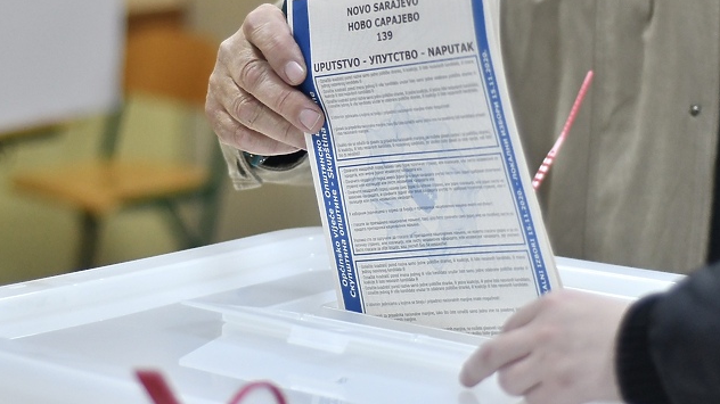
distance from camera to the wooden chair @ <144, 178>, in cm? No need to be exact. 354cm
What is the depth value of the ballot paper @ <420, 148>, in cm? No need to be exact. 129cm
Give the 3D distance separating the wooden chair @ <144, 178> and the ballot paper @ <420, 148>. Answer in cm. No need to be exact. 232cm
